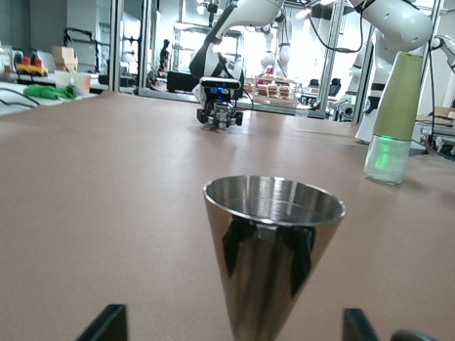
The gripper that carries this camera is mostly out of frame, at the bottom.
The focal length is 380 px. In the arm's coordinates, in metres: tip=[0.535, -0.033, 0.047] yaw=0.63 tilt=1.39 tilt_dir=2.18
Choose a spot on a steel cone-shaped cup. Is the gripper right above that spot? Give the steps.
Steel cone-shaped cup: pixel (274, 258)
Spot straight below the gripper: (235, 327)
Error right in the picture ~ 0.013 m
Error up in the picture ~ 0.004 m
Picture right, in the arm's axes = (cos(yaw), sin(yaw)) = (cos(0.63), sin(0.63)) = (0.808, 0.589)
Picture up, in the arm's axes = (-sin(yaw), cos(yaw)) = (-0.589, 0.808)
Move = error right * picture right + error up * picture up = 0.013 * (0.808, 0.589) + 0.004 * (-0.589, 0.808) = (0.008, 0.011) m
Target = tip + move = (0.535, -0.033) + (0.008, 0.011) = (0.543, -0.022) m
Length of the move = sqrt(0.008**2 + 0.011**2) = 0.014 m
Lined up (within 0.02 m)? 0.014 < 0.02, so yes
